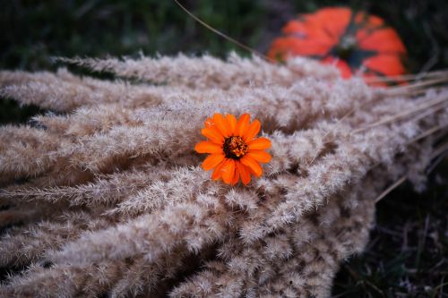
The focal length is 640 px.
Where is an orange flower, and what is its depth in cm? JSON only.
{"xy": [233, 148], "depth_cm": 45.9}
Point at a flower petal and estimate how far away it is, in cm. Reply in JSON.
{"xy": [208, 148], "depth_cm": 45.6}
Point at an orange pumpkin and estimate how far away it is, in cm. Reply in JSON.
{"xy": [343, 43], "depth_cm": 70.9}
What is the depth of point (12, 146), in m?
0.445
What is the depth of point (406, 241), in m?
0.605
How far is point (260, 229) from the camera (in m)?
0.438
